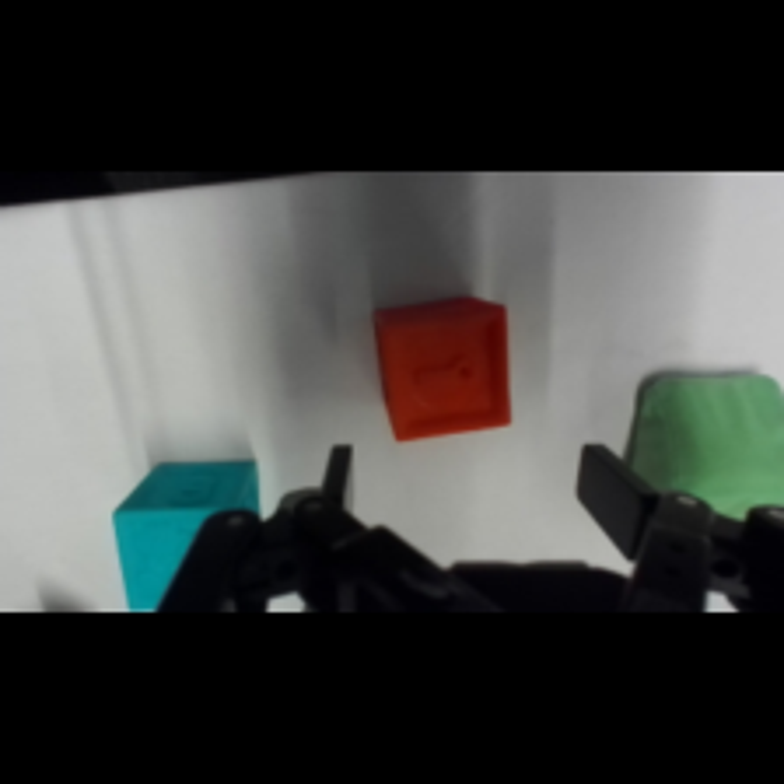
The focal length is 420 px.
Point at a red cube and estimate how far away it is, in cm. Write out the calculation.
Position in the image: (446, 365)
Edges: (384, 376), (506, 358)
Apparent size = sqrt((506 - 384)^2 + (376 - 358)^2) = 123 px
Physical size ≈ 5.5 cm
Distance = focal length * physical size / apparent size = 420 * 5.5 / 123 = 18.8 cm
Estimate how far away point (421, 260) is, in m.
0.225
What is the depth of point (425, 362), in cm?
18.9
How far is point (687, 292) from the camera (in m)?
0.242
